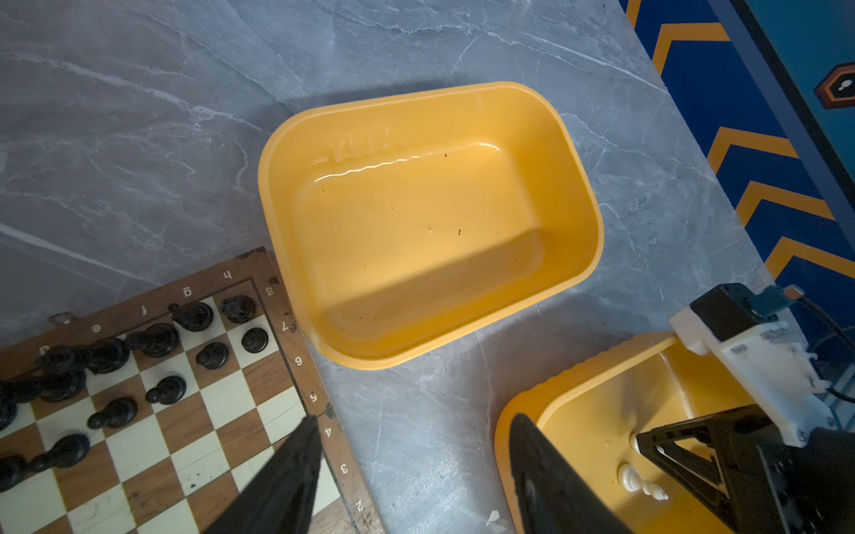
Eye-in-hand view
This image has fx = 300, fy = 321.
[request] Is the yellow tray near (432, 210) leftward or rightward of the gripper?
[reply] right
[request] how far is the board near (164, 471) away from the gripper tips
(Unit: meters) Leave out the unit.
[reply] 0.187
[request] How far must you still advance to be level with the yellow tray near (432, 210) (meters)? Leave out the unit.
[reply] 0.205
